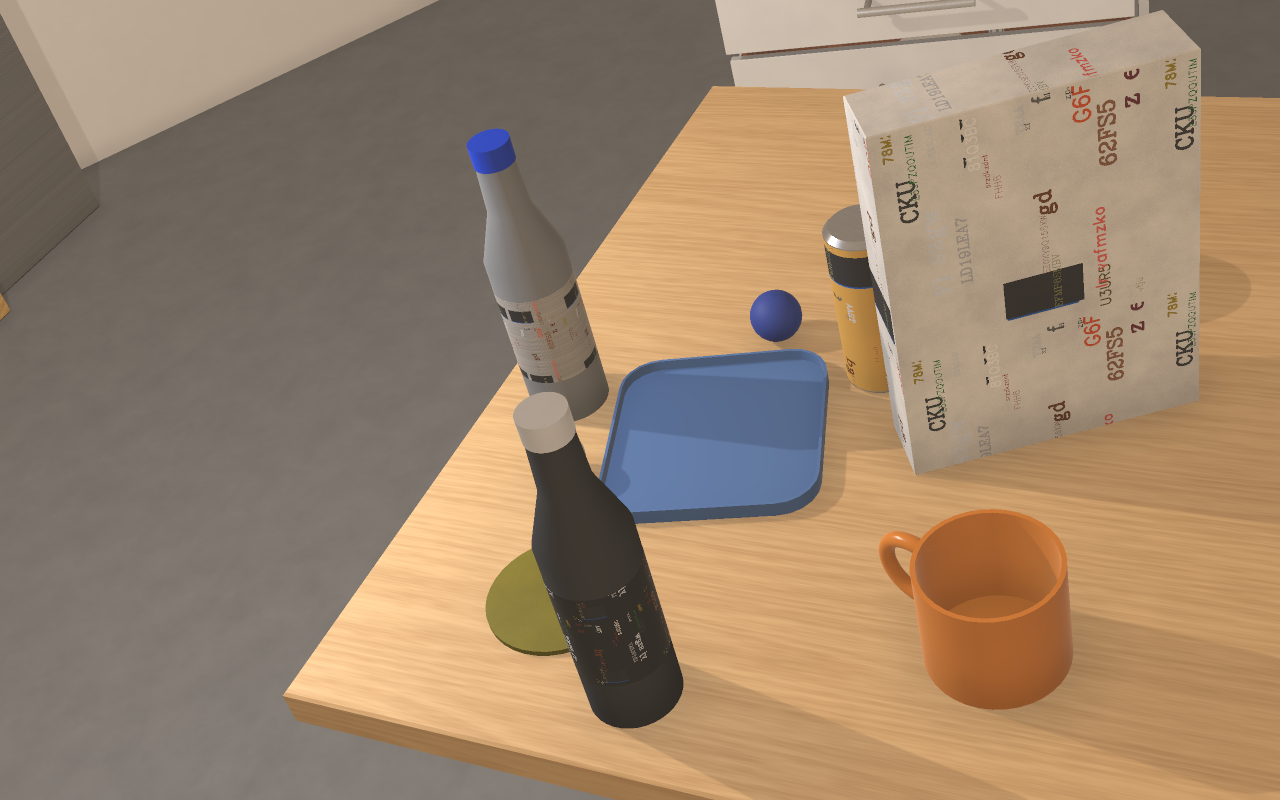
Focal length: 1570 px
For this image, determine the depth of the bottle at pixel (596, 574).
(a) 57.8 inches (b) 34.0 inches
Answer: (b)
quick check: the mug at pixel (988, 584) or the ball at pixel (776, 315) closer to cam?
(a) the ball (b) the mug
Answer: (b)
Check if the surface at (981, 683) is closer to camera than the tray at pixel (719, 436).
(a) Yes (b) No
Answer: (a)
Which object, the surface at (719, 518) or the surface at (42, 443), has more distance to the camera?
(a) the surface at (719, 518) (b) the surface at (42, 443)
Answer: (b)
Of the surface at (121, 234) and the surface at (197, 711), which has the smaller depth?
(a) the surface at (121, 234) (b) the surface at (197, 711)
Answer: (b)
What's the distance between the tray at pixel (719, 436) and the ball at pixel (776, 315)?
(a) 4.3 inches (b) 6.8 inches (c) 2.8 inches
Answer: (a)
